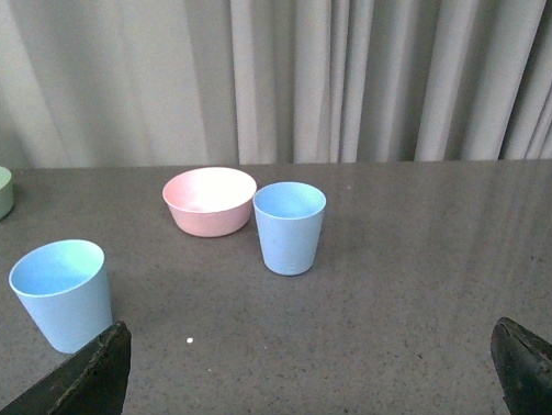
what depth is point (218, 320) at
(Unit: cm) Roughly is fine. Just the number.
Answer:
42
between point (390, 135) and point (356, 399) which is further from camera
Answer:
point (390, 135)
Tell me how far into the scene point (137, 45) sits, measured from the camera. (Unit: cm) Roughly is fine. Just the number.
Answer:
64
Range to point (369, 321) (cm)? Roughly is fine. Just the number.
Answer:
42
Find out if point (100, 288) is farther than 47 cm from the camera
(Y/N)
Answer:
N
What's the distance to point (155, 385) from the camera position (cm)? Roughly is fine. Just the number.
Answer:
36
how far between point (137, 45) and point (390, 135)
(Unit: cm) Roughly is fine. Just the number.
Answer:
41
